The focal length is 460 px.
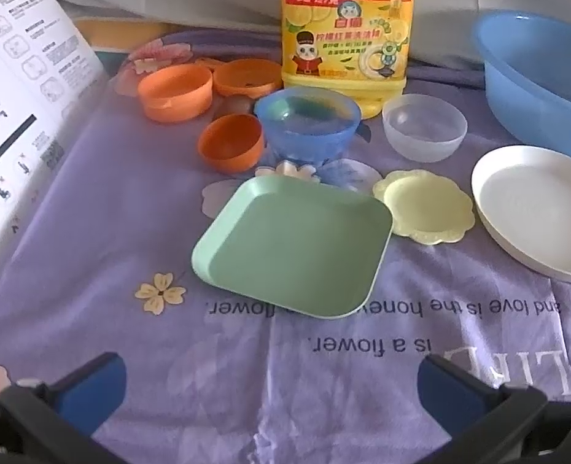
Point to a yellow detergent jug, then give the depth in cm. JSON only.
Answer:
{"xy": [348, 12], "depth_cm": 45.3}

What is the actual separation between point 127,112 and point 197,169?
162 mm

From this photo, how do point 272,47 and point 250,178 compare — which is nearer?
point 250,178

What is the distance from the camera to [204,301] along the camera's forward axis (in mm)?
344

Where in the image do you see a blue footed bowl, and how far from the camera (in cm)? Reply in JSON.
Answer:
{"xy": [306, 122], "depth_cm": 51.0}

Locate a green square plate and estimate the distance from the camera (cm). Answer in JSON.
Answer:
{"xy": [296, 245], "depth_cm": 38.3}

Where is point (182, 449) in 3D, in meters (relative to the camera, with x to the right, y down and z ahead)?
(-0.064, 0.136, 0.258)

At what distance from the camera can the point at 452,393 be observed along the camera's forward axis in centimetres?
11.3

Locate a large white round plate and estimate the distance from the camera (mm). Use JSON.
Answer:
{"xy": [554, 212], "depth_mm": 410}

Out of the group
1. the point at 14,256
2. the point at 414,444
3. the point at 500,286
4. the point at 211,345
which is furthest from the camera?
the point at 14,256

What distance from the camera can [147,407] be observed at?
28.0 cm

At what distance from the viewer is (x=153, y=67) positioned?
2.022ft

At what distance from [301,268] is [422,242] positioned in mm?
107

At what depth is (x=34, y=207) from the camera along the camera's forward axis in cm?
43.1

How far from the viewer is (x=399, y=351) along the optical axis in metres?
0.309

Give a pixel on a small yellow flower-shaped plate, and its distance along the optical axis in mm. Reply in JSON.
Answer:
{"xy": [425, 205], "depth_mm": 415}

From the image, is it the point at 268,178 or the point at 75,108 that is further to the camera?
the point at 75,108

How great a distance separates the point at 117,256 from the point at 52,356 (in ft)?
0.351

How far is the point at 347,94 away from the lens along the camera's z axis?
52.1cm

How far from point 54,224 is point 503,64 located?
494 mm

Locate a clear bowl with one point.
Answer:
[423, 126]

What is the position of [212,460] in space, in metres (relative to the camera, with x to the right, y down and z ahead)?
(-0.044, 0.141, 0.254)

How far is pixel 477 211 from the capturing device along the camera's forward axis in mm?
391
